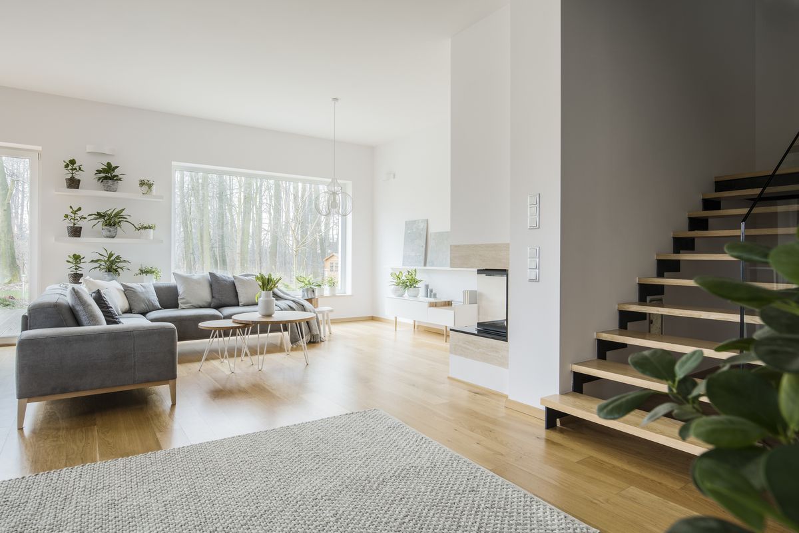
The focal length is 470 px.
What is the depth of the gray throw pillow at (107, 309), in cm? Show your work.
Edges: (96, 289), (116, 324)
Physical span ~ 33.3 cm
Span in pixels = sqrt((116 - 96)**2 + (324 - 289)**2) = 40 px
Distance from the camera = focal length * physical span / span in pixels = 470 * 33.3 / 40 = 391.3 cm
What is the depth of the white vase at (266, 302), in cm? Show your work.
Edges: (266, 290), (266, 316)
Physical span ~ 26.1 cm
Span in pixels = 316 - 290 = 26 px
Distance from the camera = focal length * physical span / span in pixels = 470 * 26.1 / 26 = 471.8 cm
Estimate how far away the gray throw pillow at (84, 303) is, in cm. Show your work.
Edges: (74, 285), (94, 326)
Physical span ~ 33.2 cm
Span in pixels = sqrt((94 - 74)**2 + (326 - 285)**2) = 46 px
Distance from the camera = focal length * physical span / span in pixels = 470 * 33.2 / 46 = 339.2 cm
